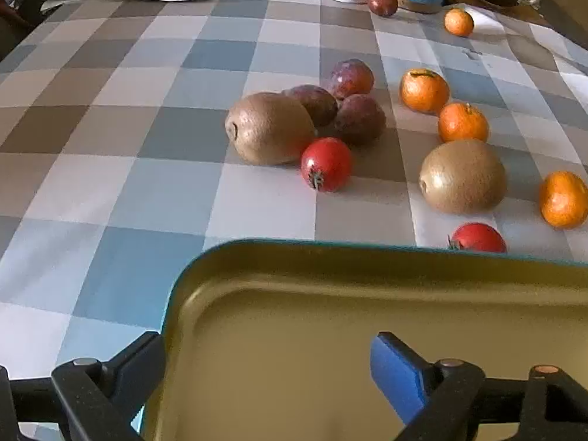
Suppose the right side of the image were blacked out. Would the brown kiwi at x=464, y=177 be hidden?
Yes

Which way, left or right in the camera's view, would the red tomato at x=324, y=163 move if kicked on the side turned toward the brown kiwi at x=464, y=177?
Left

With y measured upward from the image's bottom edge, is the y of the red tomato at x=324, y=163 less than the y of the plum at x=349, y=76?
Yes

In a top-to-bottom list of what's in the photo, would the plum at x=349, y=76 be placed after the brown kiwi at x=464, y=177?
No

